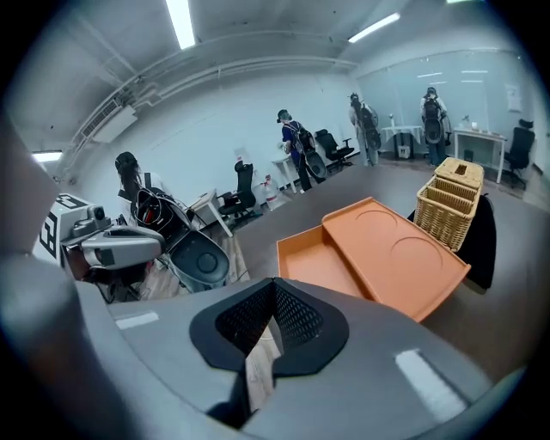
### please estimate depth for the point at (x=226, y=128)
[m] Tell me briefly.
The estimated depth of the point at (x=226, y=128) from the camera is 2.193 m.

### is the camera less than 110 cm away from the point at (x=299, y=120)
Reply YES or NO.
NO

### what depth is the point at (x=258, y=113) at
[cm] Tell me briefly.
The point at (x=258, y=113) lies at roughly 227.1 cm from the camera.

